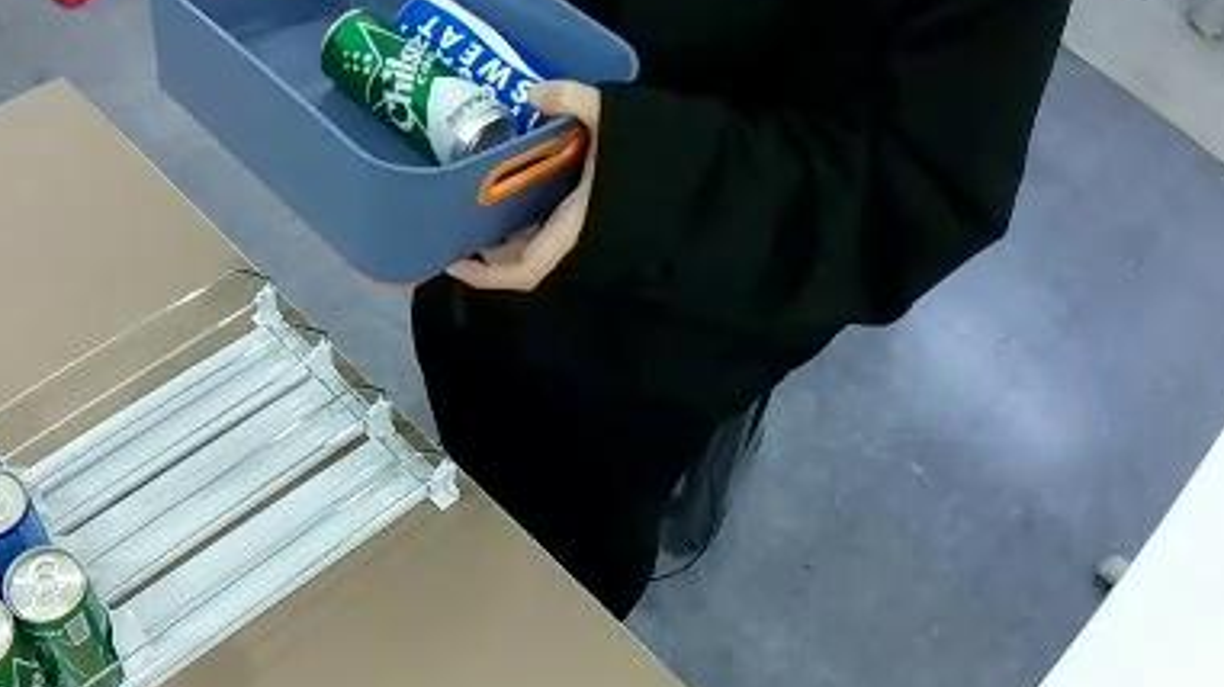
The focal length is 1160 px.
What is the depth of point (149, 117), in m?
2.349
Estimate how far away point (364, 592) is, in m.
0.820
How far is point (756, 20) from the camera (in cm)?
64.4
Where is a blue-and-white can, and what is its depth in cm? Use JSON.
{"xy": [438, 24], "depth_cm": 68.6}
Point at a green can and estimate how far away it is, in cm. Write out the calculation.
Pixel: (444, 113)
Opposite edges: (392, 126), (439, 58)
Apparent span = sqrt((439 - 392)**2 + (126 - 58)**2) = 83 px
Physical span ~ 5.1 cm
Distance = focal length * physical span / apparent span = 1160 * 5.1 / 83 = 71.3 cm
